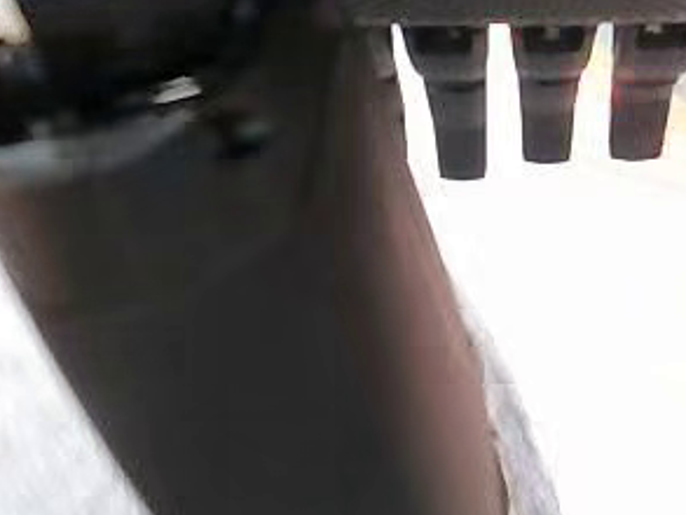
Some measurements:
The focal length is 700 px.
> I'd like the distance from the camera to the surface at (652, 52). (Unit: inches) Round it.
4
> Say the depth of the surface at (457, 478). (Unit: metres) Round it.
0.05
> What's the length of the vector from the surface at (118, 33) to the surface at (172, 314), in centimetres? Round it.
2
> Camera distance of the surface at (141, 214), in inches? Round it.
2
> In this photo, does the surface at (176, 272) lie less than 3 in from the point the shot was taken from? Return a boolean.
True
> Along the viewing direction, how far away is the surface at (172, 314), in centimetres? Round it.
5
